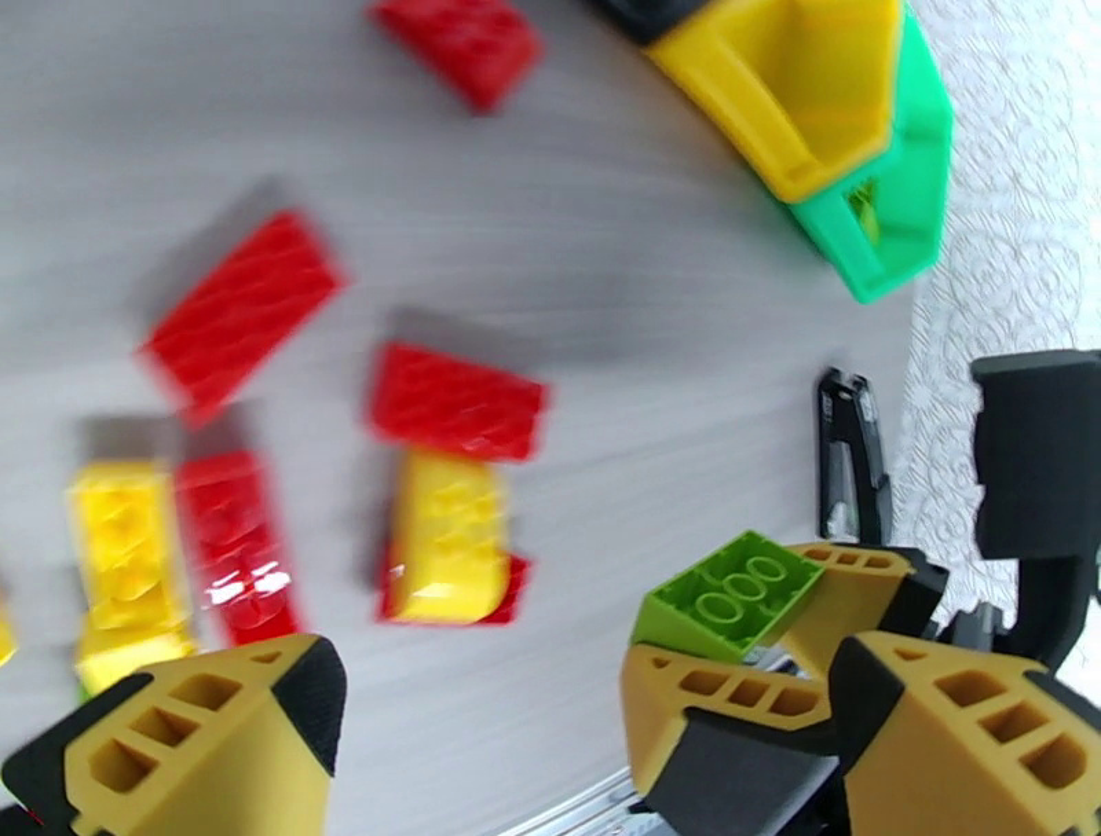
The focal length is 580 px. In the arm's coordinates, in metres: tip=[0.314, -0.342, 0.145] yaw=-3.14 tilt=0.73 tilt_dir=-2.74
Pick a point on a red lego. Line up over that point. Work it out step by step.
Red lego: at (277, 277)
Spot straight below the gripper: (330, 482)
Gap right in the image ≈ -0.018 m
Gap up in the image ≈ 0.071 m
Image right, in the arm's axes = (cos(yaw), sin(yaw)) = (cos(-3.14), sin(-3.14)) = (-1.000, -0.002)
Image up, in the arm's axes = (-sin(yaw), cos(yaw)) = (0.002, -1.000)
Move = gap right × image right + gap up × image up = -0.018 × (-1.000, -0.002) + 0.071 × (0.002, -1.000) = (0.018, -0.071) m
New position = tip + move = (0.314, -0.342) + (0.018, -0.071) = (0.332, -0.413) m
Length of the move = √(0.018² + (-0.071)²) = 0.073 m
Lined up before moving (within 0.02 m)? 0.073 ≥ 0.02, so no
